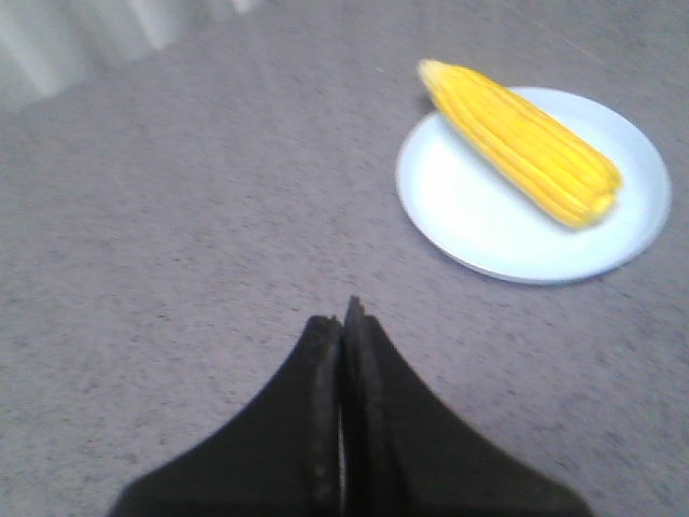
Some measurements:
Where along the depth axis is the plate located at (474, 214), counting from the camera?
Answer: 15.2 inches from the camera.
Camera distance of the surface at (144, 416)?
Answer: The depth is 13.3 inches.
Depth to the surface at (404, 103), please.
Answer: Estimated at 19.0 inches.
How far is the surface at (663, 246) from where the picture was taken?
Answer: I'd say 13.7 inches.
